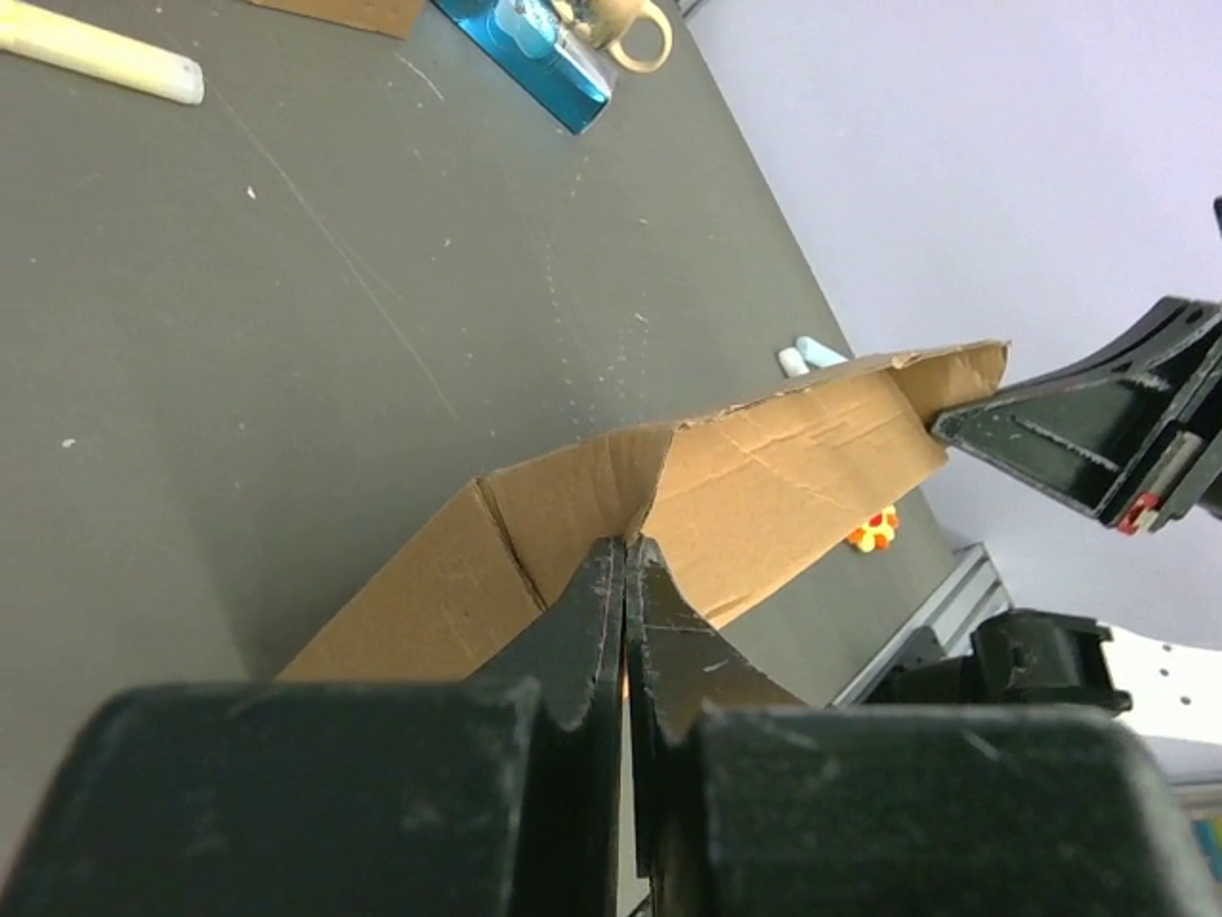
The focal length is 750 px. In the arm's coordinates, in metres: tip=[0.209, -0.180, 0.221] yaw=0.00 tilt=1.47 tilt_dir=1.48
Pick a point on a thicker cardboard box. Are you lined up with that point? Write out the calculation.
Thicker cardboard box: pixel (745, 491)
Where the gripper would land if it went straight down: (496, 619)
Offset right in the image ≈ 0.070 m
Offset up in the image ≈ 0.052 m
Image right, in the arm's axes = (cos(yaw), sin(yaw)) = (cos(0.00), sin(0.00)) = (1.000, 0.000)
Image up, in the arm's axes = (-sin(yaw), cos(yaw)) = (0.000, 1.000)
Move = offset right × image right + offset up × image up = 0.070 × (1.000, 0.000) + 0.052 × (0.000, 1.000) = (0.070, 0.052) m
Target = tip + move = (0.209, -0.180) + (0.070, 0.052) = (0.279, -0.128) m
Distance to move = √(0.070² + 0.052²) = 0.087 m
Lined up (within 0.02 m)? 0.087 ≥ 0.02, so no
